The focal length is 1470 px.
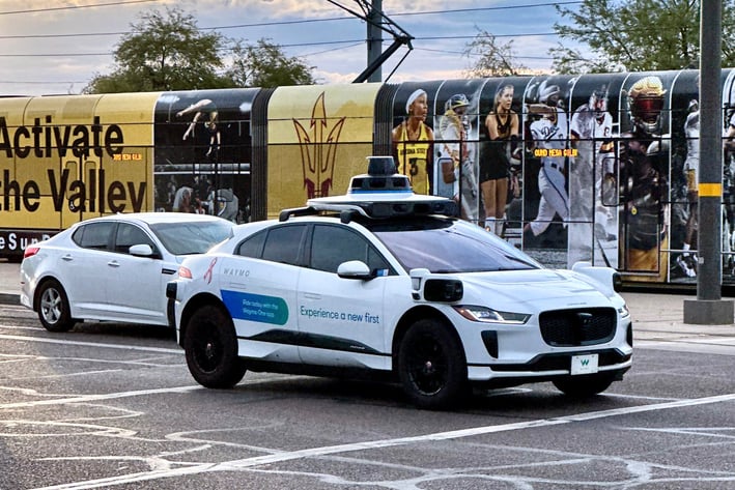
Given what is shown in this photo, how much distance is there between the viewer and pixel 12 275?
29891mm

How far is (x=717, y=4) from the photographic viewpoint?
19.6m

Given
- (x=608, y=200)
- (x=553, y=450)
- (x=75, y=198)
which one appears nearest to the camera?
(x=553, y=450)

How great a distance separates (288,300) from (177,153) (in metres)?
16.8

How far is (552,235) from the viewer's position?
24453 millimetres

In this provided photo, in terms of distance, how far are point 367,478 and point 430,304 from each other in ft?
9.40

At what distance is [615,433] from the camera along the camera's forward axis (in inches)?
396

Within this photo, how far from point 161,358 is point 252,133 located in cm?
1250

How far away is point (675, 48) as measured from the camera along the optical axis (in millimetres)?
58500

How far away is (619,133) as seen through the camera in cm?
2377

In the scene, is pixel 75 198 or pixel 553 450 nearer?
pixel 553 450

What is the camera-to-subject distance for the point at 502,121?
81.4 feet

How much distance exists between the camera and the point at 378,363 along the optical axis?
455 inches

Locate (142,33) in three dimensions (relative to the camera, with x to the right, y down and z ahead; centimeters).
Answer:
(-1202, -1130, 7875)

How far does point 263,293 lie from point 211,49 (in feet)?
225

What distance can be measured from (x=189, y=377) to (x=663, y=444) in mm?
5520

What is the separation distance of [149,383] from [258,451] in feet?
13.1

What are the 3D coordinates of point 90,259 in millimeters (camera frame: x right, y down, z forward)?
(-3412, 179, 18172)

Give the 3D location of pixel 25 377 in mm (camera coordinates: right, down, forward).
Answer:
(-3232, 1254, 13930)

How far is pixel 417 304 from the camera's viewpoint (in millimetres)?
11242

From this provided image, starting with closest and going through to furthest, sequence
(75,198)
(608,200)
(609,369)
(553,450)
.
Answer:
(553,450) < (609,369) < (608,200) < (75,198)

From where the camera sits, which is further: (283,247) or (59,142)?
(59,142)
